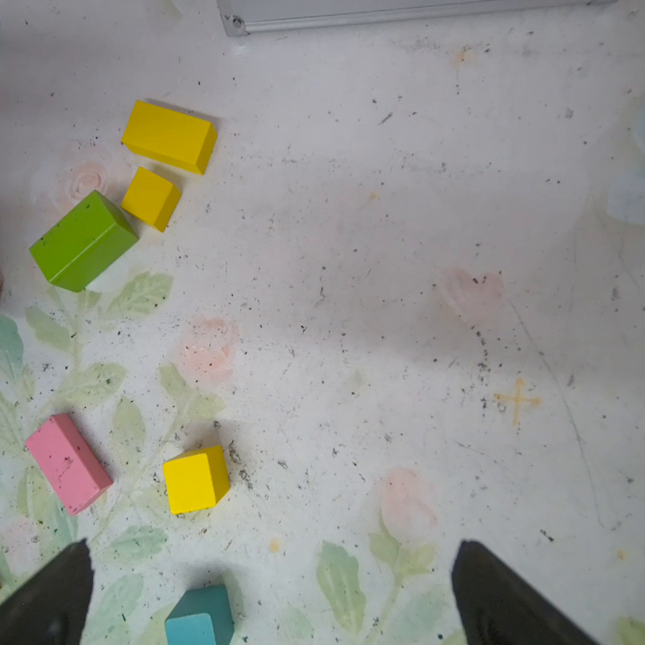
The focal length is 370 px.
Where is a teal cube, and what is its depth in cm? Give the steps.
Pixel: (200, 627)
Edge pixels: (166, 634), (232, 621)
Size in the image = sqrt((232 - 166)^2 + (634 - 621)^2) = 67 px
True size ≈ 4.0 cm
Depth = focal length * true size / size in the image = 370 * 4.0 / 67 = 22.1 cm
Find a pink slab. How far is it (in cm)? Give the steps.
Pixel: (68, 461)
Edge pixels: (42, 425), (93, 501)
Size in the image = sqrt((93 - 42)^2 + (501 - 425)^2) = 92 px
True size ≈ 6.1 cm
Depth = focal length * true size / size in the image = 370 * 6.1 / 92 = 24.5 cm
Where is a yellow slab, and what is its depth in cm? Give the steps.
Pixel: (167, 136)
Edge pixels: (128, 123), (212, 150)
Size in the image = sqrt((212 - 128)^2 + (150 - 123)^2) = 88 px
True size ≈ 6.3 cm
Depth = focal length * true size / size in the image = 370 * 6.3 / 88 = 26.5 cm
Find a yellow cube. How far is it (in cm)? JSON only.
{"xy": [197, 473], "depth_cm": 22.2}
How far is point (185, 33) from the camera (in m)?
0.278
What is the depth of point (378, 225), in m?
0.245
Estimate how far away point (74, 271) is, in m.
0.254
